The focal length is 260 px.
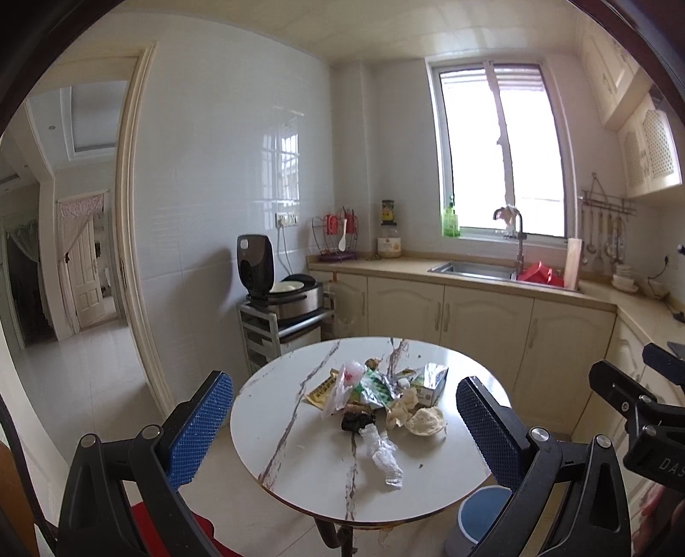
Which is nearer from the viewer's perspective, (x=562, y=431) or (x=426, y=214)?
(x=562, y=431)

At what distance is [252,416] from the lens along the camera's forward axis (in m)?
0.47

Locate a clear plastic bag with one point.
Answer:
[383, 456]

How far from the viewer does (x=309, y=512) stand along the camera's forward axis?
0.888 ft

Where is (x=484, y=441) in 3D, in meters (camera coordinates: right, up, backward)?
(0.051, -0.057, -0.079)

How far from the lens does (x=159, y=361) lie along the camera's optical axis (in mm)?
1097

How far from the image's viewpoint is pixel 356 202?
1.94 m

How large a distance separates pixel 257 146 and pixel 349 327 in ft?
3.93

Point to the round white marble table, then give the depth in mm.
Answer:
[299, 471], 343 mm

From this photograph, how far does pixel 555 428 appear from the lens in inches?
39.50

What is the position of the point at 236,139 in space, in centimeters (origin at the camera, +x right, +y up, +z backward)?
(-56.7, 76.3, -132.6)

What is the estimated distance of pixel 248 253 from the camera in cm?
132.0

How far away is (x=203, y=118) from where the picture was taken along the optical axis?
45.66 inches

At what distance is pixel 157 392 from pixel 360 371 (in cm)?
111.8

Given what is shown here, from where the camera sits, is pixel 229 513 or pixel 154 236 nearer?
pixel 229 513

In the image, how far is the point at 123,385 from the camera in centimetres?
137.1

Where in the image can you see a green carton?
(433,379)

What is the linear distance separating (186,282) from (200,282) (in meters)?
0.08

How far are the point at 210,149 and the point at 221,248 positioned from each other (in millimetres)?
527
